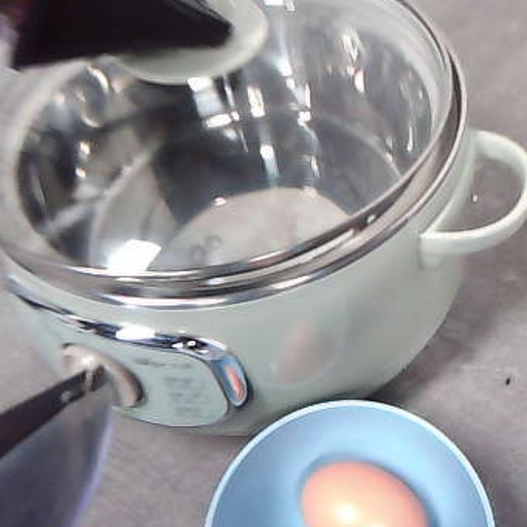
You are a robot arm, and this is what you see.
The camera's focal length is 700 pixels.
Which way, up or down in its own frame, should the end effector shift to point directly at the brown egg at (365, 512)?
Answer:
down
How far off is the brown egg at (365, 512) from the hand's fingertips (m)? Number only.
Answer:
0.208
